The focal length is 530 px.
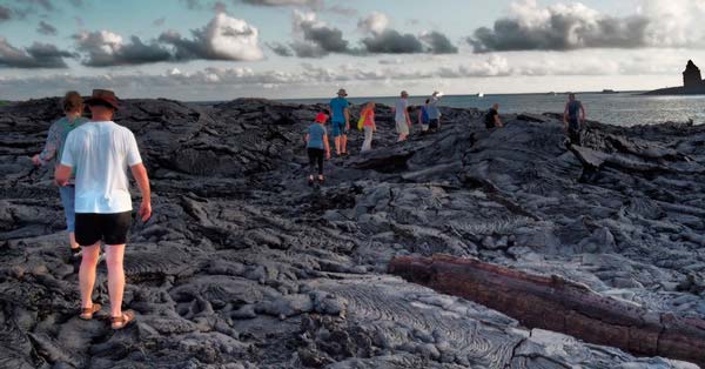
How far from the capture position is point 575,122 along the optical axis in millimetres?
15812

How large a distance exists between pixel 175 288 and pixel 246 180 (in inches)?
388

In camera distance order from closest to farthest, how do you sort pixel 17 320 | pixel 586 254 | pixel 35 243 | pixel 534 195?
pixel 17 320 < pixel 35 243 < pixel 586 254 < pixel 534 195

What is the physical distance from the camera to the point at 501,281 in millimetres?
5734

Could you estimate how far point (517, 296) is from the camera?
5547mm

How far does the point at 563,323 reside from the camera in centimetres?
523

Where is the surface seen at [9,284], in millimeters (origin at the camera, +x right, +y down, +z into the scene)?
(-3188, 935, 4891)

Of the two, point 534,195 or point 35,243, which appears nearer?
point 35,243

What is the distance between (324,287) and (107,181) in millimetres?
2641

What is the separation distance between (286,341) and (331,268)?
2.37 metres

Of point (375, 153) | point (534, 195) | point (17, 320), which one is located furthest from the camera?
point (375, 153)

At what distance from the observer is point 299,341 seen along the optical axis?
14.7 ft

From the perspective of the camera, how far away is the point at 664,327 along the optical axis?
4977mm

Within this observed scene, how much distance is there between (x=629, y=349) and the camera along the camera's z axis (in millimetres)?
4941

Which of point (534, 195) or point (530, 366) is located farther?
point (534, 195)

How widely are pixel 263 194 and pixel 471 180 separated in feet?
16.6

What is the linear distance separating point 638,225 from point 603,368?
19.8 ft

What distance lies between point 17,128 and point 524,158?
60.0 ft

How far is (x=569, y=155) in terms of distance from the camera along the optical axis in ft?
43.1

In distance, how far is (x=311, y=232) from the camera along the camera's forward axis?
858 cm

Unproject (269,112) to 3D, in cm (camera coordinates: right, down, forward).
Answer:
(-431, -376, 2731)

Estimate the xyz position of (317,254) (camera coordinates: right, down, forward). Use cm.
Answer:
(-49, 99, 741)

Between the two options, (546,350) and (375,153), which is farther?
(375,153)
